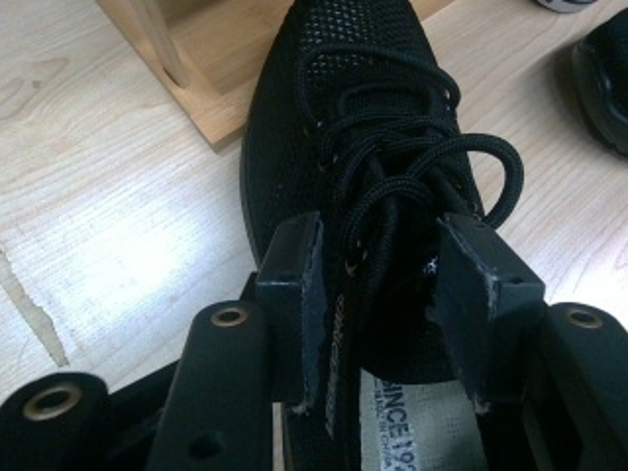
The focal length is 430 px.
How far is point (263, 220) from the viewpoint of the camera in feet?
0.587

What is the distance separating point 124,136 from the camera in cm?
23.0

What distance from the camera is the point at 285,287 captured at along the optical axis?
0.252ft

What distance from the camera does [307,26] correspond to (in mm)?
180

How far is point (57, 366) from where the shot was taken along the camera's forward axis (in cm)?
19.7

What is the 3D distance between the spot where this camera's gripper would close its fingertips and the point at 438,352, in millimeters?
40

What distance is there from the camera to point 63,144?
0.748ft

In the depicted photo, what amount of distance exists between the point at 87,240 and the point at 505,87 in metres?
0.243

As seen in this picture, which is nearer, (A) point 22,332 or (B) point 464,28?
(A) point 22,332

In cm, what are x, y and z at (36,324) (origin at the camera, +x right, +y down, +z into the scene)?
(-12.6, 4.1, 20.2)

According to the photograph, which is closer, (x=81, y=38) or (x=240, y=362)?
(x=240, y=362)

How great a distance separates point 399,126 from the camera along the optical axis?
5.45 inches

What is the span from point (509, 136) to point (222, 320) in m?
0.216

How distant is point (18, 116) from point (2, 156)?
0.075ft

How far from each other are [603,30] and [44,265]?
30.3cm

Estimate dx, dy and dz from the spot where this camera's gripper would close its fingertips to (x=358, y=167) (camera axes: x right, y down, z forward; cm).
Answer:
(-0.4, -2.7, 1.0)

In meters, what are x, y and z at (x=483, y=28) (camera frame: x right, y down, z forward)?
(0.105, -0.128, 0.256)

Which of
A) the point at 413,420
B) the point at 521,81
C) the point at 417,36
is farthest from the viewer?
the point at 521,81

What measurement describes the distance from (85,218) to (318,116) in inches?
5.20

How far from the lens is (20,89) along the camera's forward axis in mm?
237

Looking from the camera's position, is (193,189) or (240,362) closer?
(240,362)

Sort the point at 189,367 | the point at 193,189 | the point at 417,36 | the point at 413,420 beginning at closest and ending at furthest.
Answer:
1. the point at 189,367
2. the point at 413,420
3. the point at 417,36
4. the point at 193,189

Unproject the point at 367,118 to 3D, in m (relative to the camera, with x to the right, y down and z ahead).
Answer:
(0.018, -0.038, 0.139)

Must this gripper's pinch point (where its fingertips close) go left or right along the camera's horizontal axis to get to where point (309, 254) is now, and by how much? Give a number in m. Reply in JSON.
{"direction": "left", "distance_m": 0.018}

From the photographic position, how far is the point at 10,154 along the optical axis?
8.89 inches

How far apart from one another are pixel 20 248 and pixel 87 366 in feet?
0.219

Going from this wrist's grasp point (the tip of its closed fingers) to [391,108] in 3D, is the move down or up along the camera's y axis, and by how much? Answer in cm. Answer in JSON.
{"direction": "up", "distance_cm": 5.3}
